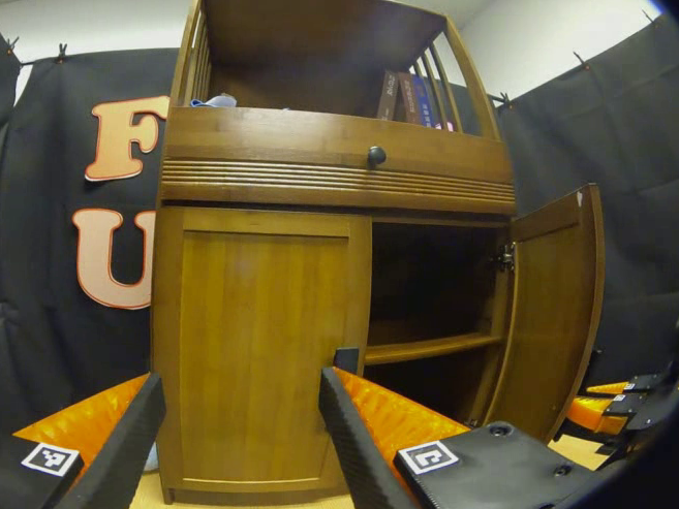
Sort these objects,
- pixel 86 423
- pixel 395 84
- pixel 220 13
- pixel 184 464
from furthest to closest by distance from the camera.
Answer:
1. pixel 395 84
2. pixel 220 13
3. pixel 184 464
4. pixel 86 423

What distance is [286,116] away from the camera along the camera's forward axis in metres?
0.408

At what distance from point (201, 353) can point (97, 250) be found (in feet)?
1.979

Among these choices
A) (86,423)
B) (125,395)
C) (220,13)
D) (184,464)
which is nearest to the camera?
(86,423)

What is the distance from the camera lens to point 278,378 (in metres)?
0.404

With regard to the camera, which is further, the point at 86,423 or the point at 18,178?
the point at 18,178

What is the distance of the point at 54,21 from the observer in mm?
746

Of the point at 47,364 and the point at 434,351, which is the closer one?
the point at 434,351

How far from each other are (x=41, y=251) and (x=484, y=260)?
3.655 ft

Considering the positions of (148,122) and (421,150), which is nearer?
(421,150)

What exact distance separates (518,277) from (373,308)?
384 millimetres

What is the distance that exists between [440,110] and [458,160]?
32.0 cm

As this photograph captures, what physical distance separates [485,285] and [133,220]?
2.782ft

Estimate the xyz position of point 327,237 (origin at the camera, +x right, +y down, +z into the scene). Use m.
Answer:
(-0.016, -0.024, 0.425)

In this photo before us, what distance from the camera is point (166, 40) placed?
35.44 inches

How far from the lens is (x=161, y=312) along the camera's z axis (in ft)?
1.151

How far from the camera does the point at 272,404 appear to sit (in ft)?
1.317

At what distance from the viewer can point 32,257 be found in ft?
2.093

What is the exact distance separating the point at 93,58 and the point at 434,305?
1405 millimetres

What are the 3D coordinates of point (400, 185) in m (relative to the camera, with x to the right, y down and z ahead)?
(0.089, -0.106, 0.452)

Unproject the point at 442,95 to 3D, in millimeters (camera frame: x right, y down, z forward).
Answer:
(291, -431, 722)

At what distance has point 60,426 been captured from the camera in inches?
2.65

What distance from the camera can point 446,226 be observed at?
0.486 metres
